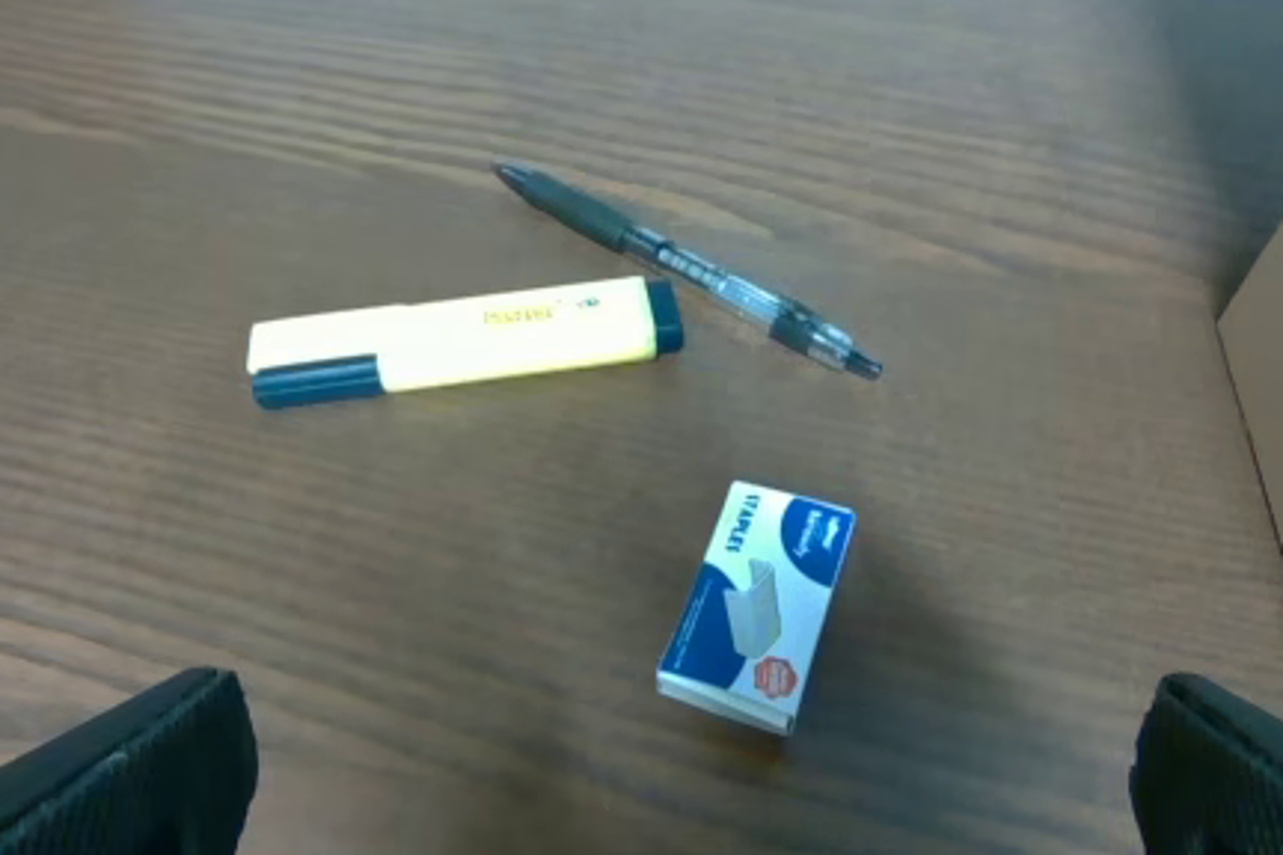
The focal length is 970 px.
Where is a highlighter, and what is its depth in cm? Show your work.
Location: (393, 348)
Opposite edges: (247, 367), (678, 314)
Apparent size = sqrt((678 - 247)**2 + (367 - 314)**2) = 434 px
Actual size ~ 11.6 cm
Distance from the camera = focal length * actual size / apparent size = 970 * 11.6 / 434 = 25.9 cm
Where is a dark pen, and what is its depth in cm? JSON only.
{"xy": [794, 325], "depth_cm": 27.9}
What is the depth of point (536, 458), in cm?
25.5
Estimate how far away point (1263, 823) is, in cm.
7.5
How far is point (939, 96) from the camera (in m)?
0.36
